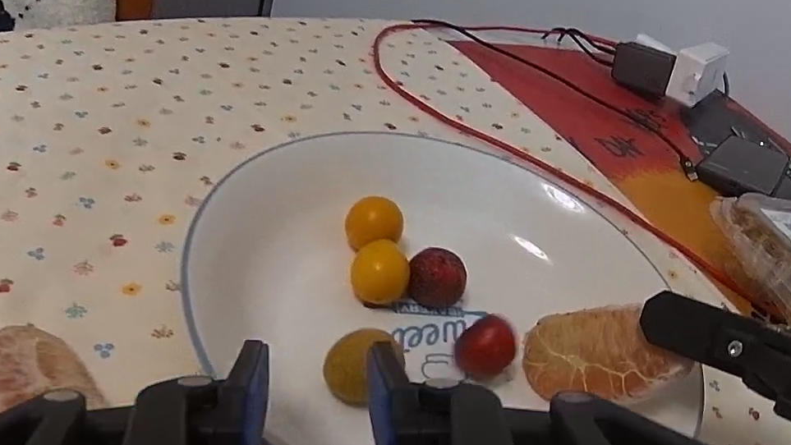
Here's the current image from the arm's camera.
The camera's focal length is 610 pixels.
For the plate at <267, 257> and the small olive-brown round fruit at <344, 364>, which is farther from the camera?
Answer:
The plate.
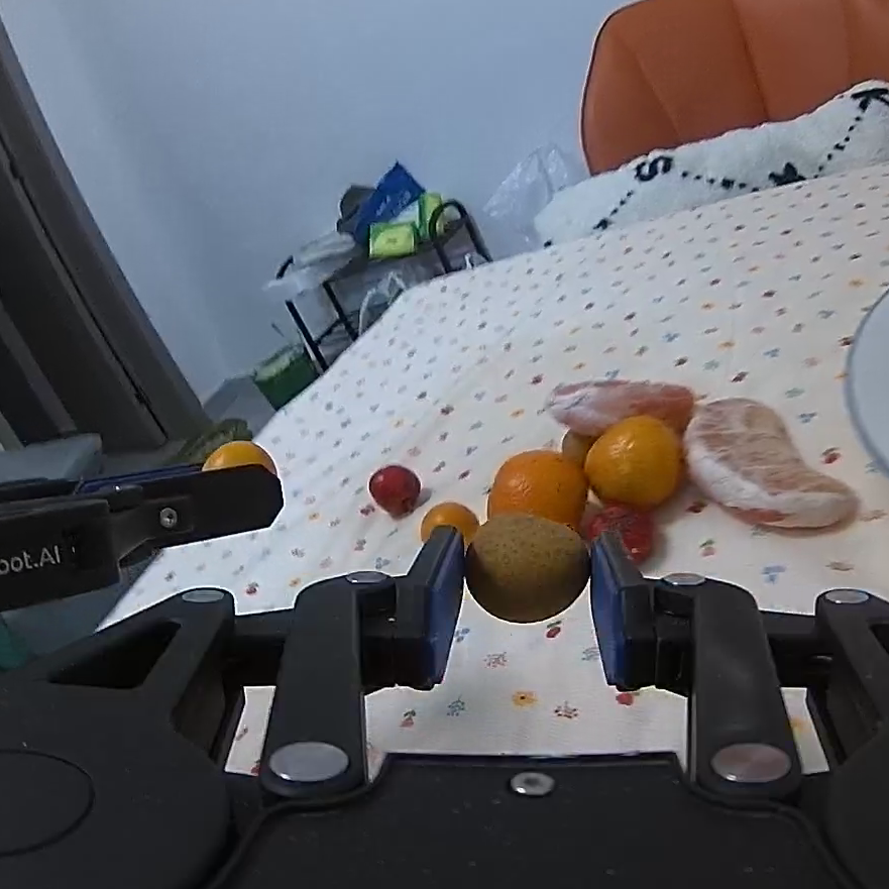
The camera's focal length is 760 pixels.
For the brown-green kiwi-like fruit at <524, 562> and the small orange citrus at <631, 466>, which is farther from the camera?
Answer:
The small orange citrus.
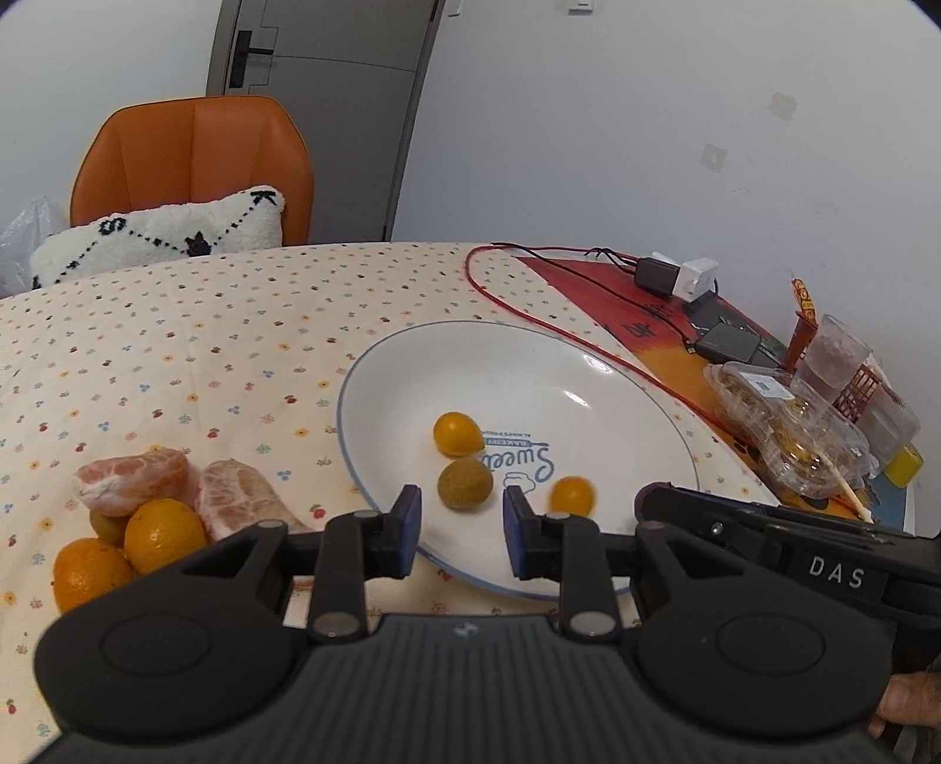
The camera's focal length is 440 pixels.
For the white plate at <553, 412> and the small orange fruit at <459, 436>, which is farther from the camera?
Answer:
The white plate.
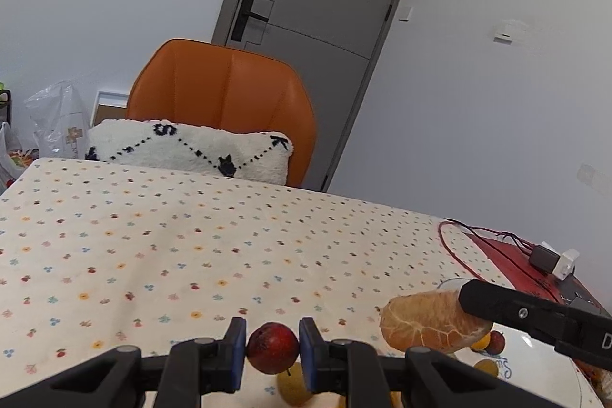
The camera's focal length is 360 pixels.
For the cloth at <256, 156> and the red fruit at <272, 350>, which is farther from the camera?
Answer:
The cloth.
